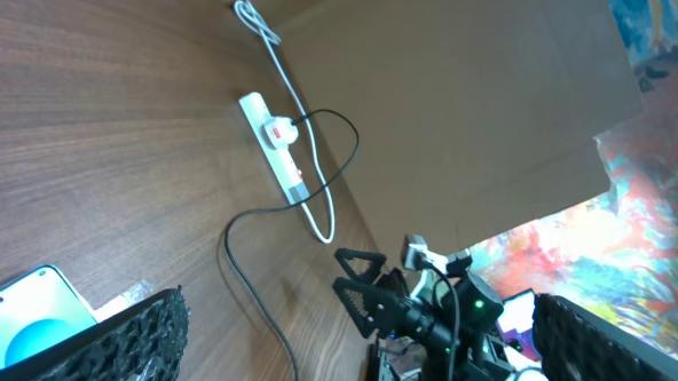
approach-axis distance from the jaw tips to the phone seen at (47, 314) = 9.4 cm
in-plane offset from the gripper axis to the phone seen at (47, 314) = 19.4 cm left, 10.0 cm down
